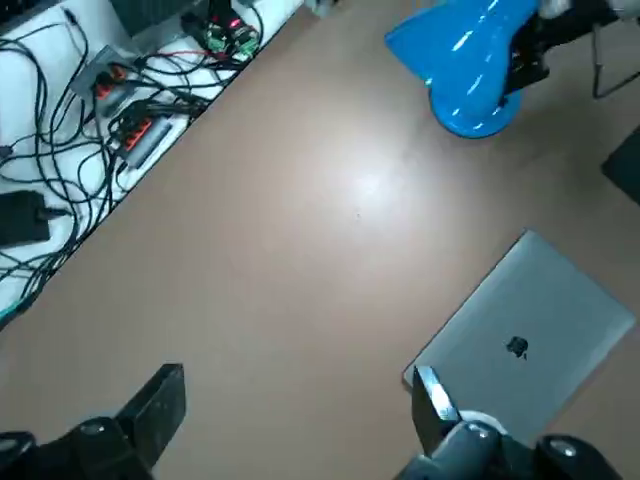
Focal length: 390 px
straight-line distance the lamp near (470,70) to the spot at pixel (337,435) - 53.1cm
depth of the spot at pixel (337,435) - 59.7cm
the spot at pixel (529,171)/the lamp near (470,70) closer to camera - The lamp near (470,70)
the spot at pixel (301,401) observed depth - 60.1cm
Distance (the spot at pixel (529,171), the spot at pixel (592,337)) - 26.8cm
